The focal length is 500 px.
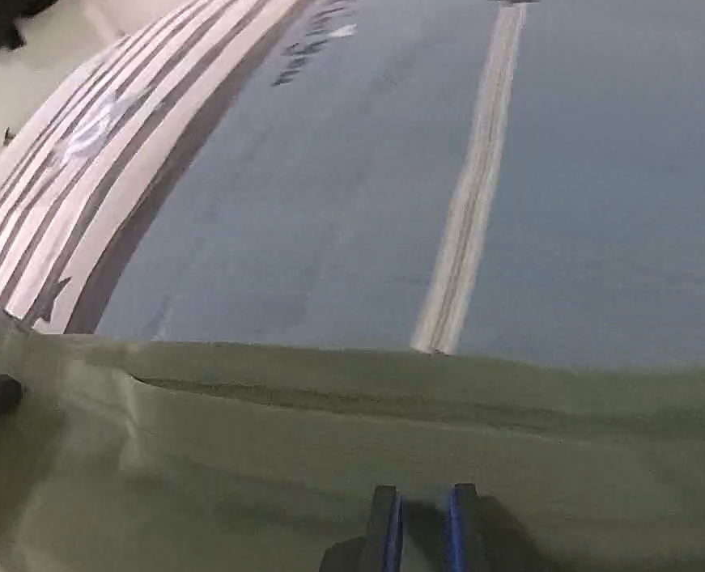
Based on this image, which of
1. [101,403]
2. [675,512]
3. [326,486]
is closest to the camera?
[675,512]

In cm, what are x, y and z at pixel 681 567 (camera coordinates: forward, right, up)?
(8.0, 7.3, -6.2)

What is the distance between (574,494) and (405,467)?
1.69 inches

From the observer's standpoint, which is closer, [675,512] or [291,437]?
[675,512]

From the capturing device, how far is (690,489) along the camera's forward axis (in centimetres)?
9.0

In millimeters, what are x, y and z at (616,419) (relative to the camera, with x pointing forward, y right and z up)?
(107, 65, -32)

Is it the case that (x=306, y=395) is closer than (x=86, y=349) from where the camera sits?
Yes

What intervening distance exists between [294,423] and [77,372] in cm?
12.0

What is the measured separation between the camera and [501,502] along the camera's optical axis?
0.105m

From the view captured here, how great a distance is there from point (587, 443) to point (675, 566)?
0.126ft

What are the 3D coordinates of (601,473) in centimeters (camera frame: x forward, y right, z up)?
(10.1, 5.9, -4.4)

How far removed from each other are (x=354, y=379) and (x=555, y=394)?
0.183ft

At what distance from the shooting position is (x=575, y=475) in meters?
0.103

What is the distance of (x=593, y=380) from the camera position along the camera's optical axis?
114mm

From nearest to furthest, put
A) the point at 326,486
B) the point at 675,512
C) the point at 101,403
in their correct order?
1. the point at 675,512
2. the point at 326,486
3. the point at 101,403

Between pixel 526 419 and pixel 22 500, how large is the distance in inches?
8.24

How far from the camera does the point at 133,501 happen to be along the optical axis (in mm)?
148

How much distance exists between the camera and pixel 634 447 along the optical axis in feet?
0.331

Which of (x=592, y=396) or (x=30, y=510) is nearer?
(x=592, y=396)

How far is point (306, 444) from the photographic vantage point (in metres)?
0.133

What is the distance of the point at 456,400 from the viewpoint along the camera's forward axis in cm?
12.5

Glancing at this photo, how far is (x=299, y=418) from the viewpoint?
13.9 centimetres

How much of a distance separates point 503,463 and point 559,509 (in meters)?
0.018
